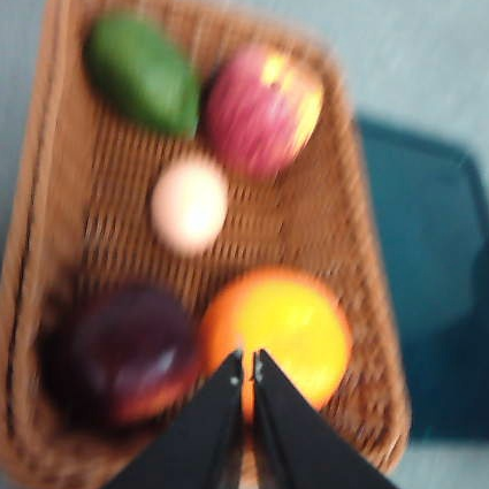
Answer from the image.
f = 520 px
* **the dark purple-red round fruit at pixel (121, 361)-the basket closer to camera:** the dark purple-red round fruit
* **object width the dark purple-red round fruit at pixel (121, 361):** 6.4 cm
